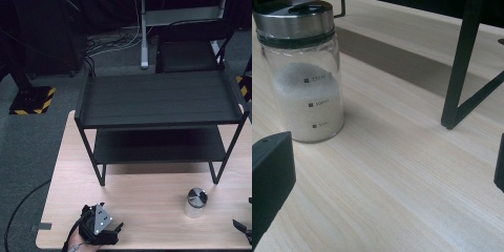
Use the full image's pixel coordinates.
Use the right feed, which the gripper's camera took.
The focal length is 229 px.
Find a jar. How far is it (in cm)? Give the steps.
Position in the image: (300, 73)
Opposite edges: (271, 75), (339, 64)
Size in the image = √((339 - 271)² + (75 - 64)²) = 69 px
Real size ≈ 5.9 cm
Distance from the camera = focal length · real size / size in the image = 229 · 5.9 / 69 = 19.6 cm
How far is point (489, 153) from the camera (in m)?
0.217
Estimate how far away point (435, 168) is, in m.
0.203
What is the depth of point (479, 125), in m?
0.250
